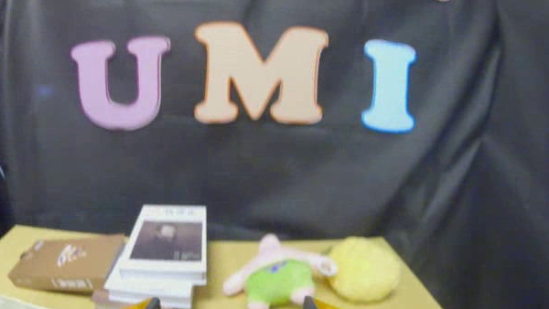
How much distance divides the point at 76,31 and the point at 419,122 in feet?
3.627

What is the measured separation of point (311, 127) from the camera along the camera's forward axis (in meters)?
0.863

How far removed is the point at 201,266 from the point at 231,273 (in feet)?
0.533

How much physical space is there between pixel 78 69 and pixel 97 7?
0.750ft

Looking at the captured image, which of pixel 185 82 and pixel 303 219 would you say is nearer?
pixel 185 82

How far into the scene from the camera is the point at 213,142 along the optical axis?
2.744 ft

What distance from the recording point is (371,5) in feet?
2.604

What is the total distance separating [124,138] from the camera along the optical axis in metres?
0.793

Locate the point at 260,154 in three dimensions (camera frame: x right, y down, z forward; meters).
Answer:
(-0.040, 0.001, 0.864)

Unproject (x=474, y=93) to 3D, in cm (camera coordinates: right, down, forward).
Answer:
(74.1, -28.3, 91.3)

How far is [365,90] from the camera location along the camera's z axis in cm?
85.7

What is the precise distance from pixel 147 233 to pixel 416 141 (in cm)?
83.9

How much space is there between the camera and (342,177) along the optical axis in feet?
2.957

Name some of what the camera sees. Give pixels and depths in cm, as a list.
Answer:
- yellow fluffy ball (364,268): 56.3 cm
- brown shoe-box-like carton (67,263): 49.5 cm

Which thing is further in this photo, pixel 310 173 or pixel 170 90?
pixel 310 173

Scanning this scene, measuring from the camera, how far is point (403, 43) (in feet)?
2.740

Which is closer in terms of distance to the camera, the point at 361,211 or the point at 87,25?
the point at 87,25

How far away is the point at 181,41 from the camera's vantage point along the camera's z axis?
0.748m
